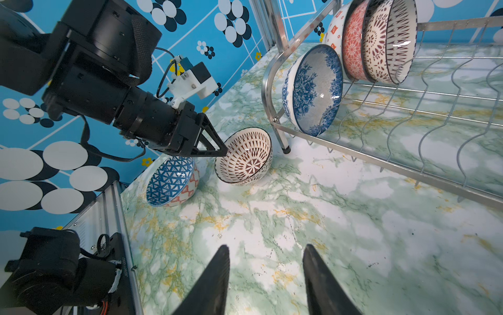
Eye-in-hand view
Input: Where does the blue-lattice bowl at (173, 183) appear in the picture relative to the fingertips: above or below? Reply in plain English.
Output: The blue-lattice bowl at (173, 183) appears above the fingertips in the picture.
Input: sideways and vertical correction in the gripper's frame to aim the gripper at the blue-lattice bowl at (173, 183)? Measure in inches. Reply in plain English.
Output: Move the gripper 8.2 in left and 5.9 in down.
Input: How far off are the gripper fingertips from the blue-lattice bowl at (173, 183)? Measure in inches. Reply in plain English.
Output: Distance is 14.8 in.
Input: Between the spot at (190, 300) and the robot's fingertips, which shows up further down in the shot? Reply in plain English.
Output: In the shot, the spot at (190, 300) appears further down.
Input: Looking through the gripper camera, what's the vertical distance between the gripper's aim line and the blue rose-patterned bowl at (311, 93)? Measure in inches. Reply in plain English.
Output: You need 1.5 in up.
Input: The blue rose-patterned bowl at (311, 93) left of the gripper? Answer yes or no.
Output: No.
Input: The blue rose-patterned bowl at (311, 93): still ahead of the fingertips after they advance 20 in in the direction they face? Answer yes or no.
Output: No.
